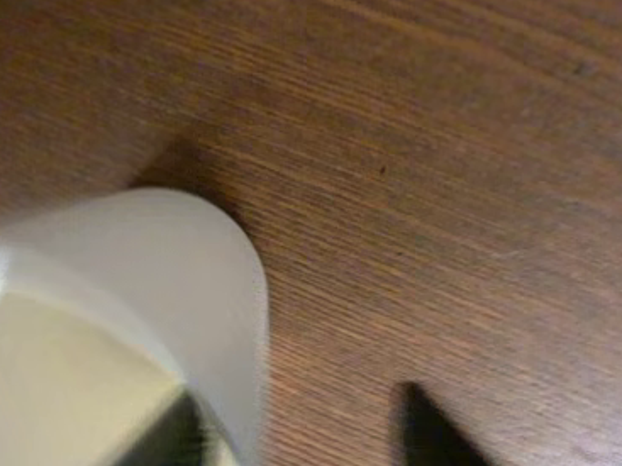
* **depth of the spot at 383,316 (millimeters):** 157
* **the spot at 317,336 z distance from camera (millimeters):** 161
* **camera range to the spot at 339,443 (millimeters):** 168
